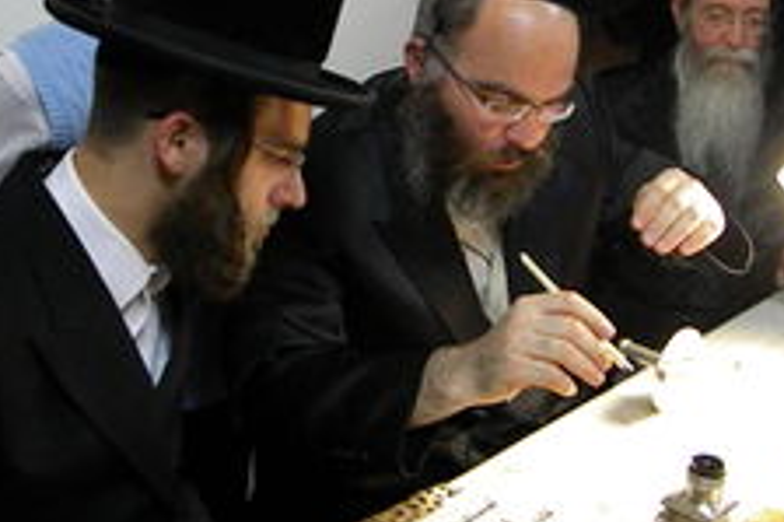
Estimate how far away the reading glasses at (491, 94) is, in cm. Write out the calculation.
Edge pixels: (425, 51), (577, 103)
Physical span ~ 18.3 cm
Apparent span = sqrt((577 - 425)**2 + (103 - 51)**2) = 161 px
Focal length ~ 1130 px
Distance from the camera = focal length * physical span / apparent span = 1130 * 18.3 / 161 = 128.4 cm
